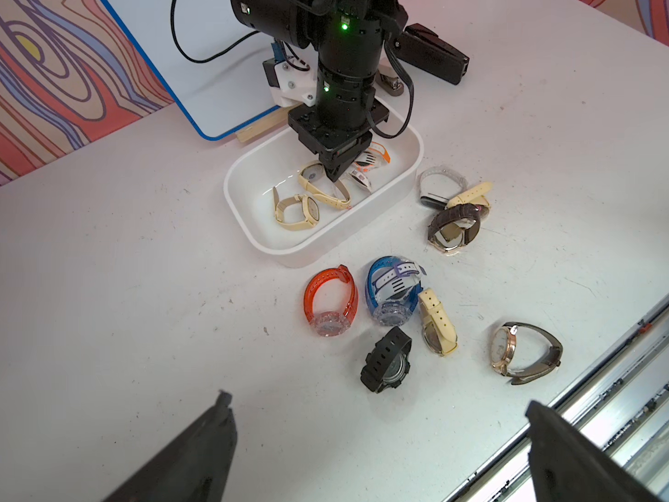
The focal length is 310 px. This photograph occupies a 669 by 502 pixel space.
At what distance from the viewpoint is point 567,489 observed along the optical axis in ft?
0.227

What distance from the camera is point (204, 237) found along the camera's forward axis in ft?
1.512

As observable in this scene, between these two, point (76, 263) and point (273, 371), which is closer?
point (273, 371)

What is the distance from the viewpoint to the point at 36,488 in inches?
14.23

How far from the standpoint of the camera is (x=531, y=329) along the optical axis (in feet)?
1.037

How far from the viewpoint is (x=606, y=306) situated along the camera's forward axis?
0.308 meters

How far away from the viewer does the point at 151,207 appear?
1.662 ft

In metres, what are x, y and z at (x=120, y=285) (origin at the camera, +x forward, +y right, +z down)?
(0.454, -0.280, 0.043)

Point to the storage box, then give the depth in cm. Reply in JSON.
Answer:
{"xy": [315, 254], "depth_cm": 39.1}

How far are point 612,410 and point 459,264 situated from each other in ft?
0.660

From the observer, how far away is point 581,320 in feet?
1.012

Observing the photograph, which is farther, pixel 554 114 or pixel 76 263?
pixel 76 263

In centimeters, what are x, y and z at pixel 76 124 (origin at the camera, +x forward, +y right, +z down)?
(58.6, -42.9, -20.1)

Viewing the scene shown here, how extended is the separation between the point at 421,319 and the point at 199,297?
11.06 inches

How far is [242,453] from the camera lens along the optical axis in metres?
0.331

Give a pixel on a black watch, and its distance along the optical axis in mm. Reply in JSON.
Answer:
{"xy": [387, 360], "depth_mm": 280}

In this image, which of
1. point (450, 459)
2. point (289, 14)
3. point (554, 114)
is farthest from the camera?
point (554, 114)

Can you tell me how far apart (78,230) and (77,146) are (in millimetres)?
185

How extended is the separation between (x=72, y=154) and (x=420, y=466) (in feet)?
2.312
